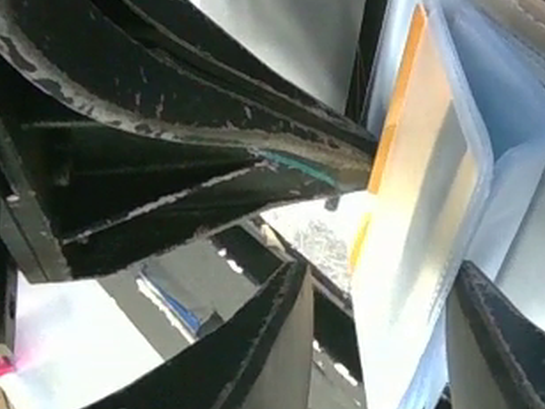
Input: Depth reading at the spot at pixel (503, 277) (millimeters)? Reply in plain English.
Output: From the viewpoint of this photo, the spot at pixel (503, 277) is 184 millimetres away.
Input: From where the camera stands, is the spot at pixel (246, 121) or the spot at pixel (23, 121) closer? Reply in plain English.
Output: Of the two, the spot at pixel (246, 121) and the spot at pixel (23, 121), the one nearest the camera is the spot at pixel (23, 121).
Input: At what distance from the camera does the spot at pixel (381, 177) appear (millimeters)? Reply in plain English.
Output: Looking through the camera, the spot at pixel (381, 177) is about 185 millimetres away.
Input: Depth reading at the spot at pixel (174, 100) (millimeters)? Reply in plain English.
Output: In this image, the depth of the spot at pixel (174, 100) is roughly 147 millimetres.
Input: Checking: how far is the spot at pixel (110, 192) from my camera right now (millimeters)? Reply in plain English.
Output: In camera coordinates, the spot at pixel (110, 192) has a depth of 172 millimetres.
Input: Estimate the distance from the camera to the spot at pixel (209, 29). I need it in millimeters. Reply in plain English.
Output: The spot at pixel (209, 29) appears at a camera distance of 162 millimetres.
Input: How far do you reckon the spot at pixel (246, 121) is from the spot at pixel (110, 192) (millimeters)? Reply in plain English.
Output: In the real scene, the spot at pixel (246, 121) and the spot at pixel (110, 192) are separated by 35 millimetres, point to point.
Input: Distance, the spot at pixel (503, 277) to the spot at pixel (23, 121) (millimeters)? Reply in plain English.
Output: Going straight from the spot at pixel (503, 277) to the spot at pixel (23, 121) covers 115 millimetres.
